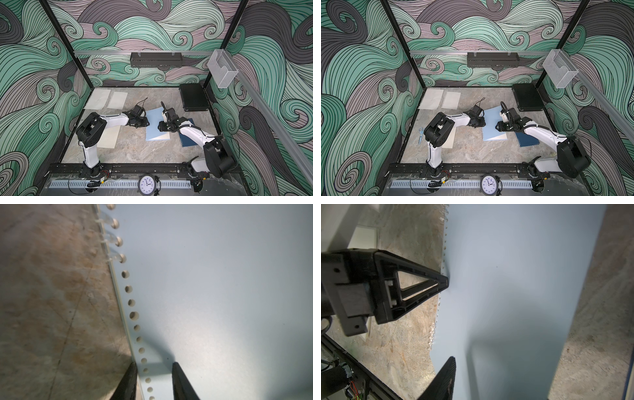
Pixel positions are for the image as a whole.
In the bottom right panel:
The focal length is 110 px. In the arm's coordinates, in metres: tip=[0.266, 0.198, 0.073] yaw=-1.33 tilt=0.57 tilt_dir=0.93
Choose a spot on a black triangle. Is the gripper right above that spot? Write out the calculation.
Black triangle: at (446, 282)
Going straight down, the gripper lands at: (497, 337)
Gap right in the picture ≈ -0.078 m
Gap up in the picture ≈ 0.076 m
Picture right, in the arm's axes = (cos(yaw), sin(yaw)) = (cos(-1.33), sin(-1.33)) = (0.238, -0.971)
Picture up, in the arm's axes = (-sin(yaw), cos(yaw)) = (0.971, 0.238)
Move = gap right × picture right + gap up × picture up = -0.078 × (0.238, -0.971) + 0.076 × (0.971, 0.238) = (0.055, 0.094) m
Target = tip + move = (0.266, 0.198) + (0.055, 0.094) = (0.321, 0.292) m
Distance to move = √(0.055² + 0.094²) = 0.109 m
Lined up (within 0.02 m)? 0.109 ≥ 0.02, so no
